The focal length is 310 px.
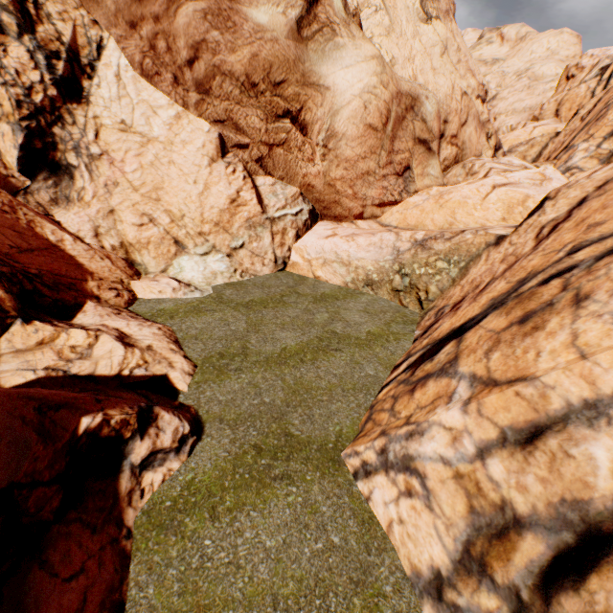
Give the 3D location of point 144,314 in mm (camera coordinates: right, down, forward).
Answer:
(-5024, 252, 9484)

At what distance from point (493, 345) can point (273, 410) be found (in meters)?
4.52

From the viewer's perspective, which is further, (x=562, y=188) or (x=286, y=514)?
(x=562, y=188)

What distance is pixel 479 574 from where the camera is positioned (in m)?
3.73

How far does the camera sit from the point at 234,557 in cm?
431

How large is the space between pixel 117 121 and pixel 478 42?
83.2 m

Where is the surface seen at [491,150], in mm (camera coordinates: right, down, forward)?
(12944, -10870, 21406)

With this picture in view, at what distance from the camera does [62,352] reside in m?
6.99

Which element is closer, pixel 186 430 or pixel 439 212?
pixel 186 430

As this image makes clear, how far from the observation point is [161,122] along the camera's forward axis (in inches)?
513

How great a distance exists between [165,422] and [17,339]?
4255mm

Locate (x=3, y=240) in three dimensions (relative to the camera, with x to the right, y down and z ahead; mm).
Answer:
(-8198, -1774, 8289)

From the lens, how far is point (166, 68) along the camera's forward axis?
12.4 metres

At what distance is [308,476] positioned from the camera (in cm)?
550

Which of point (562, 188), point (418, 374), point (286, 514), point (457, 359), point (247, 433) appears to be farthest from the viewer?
point (562, 188)

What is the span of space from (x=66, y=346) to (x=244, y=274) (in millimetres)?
6818

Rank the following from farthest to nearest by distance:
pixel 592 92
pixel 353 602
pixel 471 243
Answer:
1. pixel 592 92
2. pixel 471 243
3. pixel 353 602

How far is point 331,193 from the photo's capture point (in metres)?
15.2

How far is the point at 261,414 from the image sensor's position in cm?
664

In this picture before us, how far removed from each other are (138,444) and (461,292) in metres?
8.96

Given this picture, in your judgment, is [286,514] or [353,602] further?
[286,514]

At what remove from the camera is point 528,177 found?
43.4 ft

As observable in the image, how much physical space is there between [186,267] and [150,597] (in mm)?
9870
